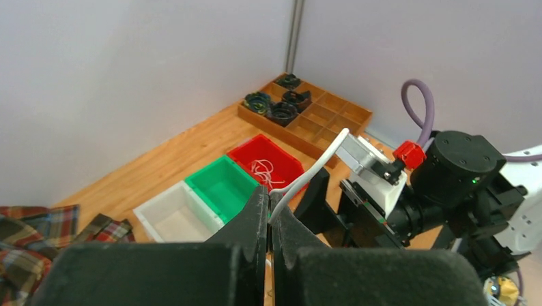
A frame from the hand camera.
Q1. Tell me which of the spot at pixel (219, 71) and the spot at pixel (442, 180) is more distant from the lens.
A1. spot at pixel (219, 71)

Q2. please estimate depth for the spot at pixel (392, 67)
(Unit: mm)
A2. 860

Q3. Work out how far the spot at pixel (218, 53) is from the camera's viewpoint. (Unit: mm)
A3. 817

